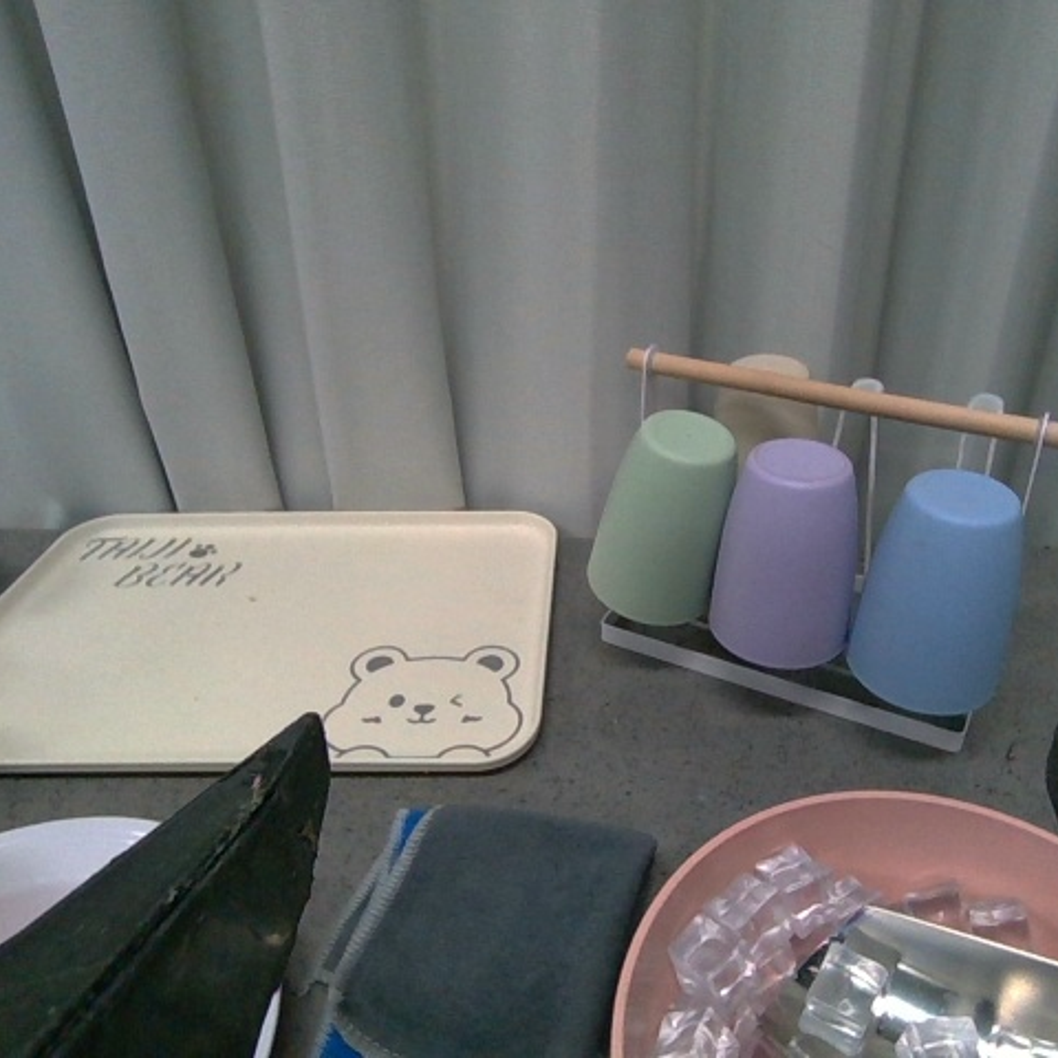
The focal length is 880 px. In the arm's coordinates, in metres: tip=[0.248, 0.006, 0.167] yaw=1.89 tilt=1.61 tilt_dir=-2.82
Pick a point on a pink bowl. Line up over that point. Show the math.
Pink bowl: pixel (893, 838)
Where the gripper would land: below the picture
Gap right in the picture ≈ 0.099 m
Gap up in the picture ≈ 0.165 m
Picture right, in the arm's axes = (cos(yaw), sin(yaw)) = (cos(1.89), sin(1.89)) = (-0.314, 0.949)
Picture up, in the arm's axes = (-sin(yaw), cos(yaw)) = (-0.949, -0.314)
Move = gap right * picture right + gap up * picture up = 0.099 * (-0.314, 0.949) + 0.165 * (-0.949, -0.314) = (-0.188, 0.042) m
New position = tip + move = (0.248, 0.006) + (-0.188, 0.042) = (0.060, 0.048) m
Distance to move = sqrt((-0.188)^2 + 0.042^2) = 0.193 m
Already lined up (within 0.02 m)? 0.193 >= 0.02, so no
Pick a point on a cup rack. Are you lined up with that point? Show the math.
Cup rack: pixel (825, 688)
Where the gripper would land: below the picture
Gap right in the picture ≈ 0.114 m
Gap up in the picture ≈ 0.332 m
Picture right, in the arm's axes = (cos(yaw), sin(yaw)) = (cos(1.89), sin(1.89)) = (-0.314, 0.949)
Picture up, in the arm's axes = (-sin(yaw), cos(yaw)) = (-0.949, -0.314)
Move = gap right * picture right + gap up * picture up = 0.114 * (-0.314, 0.949) + 0.332 * (-0.949, -0.314) = (-0.351, 0.004) m
New position = tip + move = (0.248, 0.006) + (-0.351, 0.004) = (-0.103, 0.010) m
Distance to move = sqrt((-0.351)^2 + 0.004^2) = 0.351 m
Lined up (within 0.02 m)? 0.351 >= 0.02, so no
